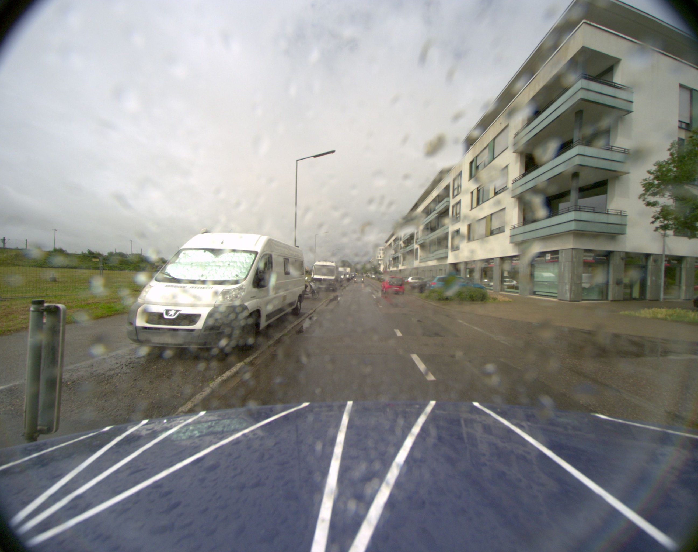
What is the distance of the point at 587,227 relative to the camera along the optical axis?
13.6 metres

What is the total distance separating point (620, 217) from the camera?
14.1 metres

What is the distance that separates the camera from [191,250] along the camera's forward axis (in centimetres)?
531

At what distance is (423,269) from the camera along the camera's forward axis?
1877 inches

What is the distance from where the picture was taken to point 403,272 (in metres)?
70.3

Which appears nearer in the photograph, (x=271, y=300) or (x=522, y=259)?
(x=271, y=300)

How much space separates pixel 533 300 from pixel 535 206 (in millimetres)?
8547

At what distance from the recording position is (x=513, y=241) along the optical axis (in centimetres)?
1864

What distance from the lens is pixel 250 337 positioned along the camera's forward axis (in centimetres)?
448

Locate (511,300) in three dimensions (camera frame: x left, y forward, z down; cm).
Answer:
(-972, 1478, 134)

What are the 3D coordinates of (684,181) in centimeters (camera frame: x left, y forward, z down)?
(-1100, 808, -321)

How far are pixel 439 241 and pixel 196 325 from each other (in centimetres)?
4026

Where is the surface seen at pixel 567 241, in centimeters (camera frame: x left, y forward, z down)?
(-1279, 1444, -216)

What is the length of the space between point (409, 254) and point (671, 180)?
5841 centimetres

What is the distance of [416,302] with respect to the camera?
50.3ft

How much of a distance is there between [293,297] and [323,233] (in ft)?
119

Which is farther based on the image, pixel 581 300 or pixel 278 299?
pixel 581 300

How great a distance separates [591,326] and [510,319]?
2.40 meters

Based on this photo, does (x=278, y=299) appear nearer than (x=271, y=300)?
No

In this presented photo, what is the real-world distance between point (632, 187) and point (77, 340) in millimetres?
26010

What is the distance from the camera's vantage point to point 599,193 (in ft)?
56.9

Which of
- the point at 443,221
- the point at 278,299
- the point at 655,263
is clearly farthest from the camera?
the point at 443,221

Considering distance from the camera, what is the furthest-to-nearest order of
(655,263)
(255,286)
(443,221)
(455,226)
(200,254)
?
(443,221)
(455,226)
(655,263)
(200,254)
(255,286)
